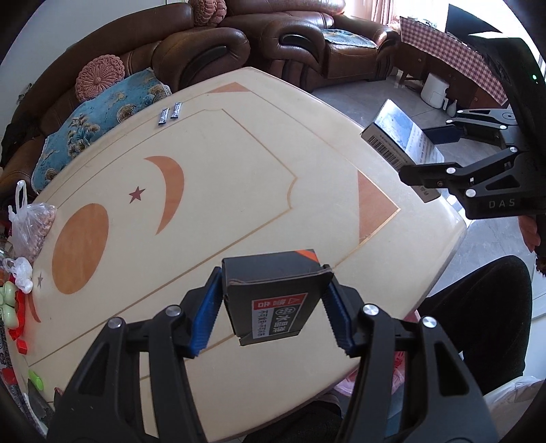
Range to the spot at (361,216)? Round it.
28 centimeters

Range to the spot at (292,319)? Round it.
12 centimeters

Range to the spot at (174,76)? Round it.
76 centimeters

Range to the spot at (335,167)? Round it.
33 centimeters

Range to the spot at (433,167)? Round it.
12 centimeters

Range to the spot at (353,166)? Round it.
33 centimeters

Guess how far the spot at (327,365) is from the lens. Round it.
19 centimeters

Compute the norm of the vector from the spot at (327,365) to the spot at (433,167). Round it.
22 centimeters

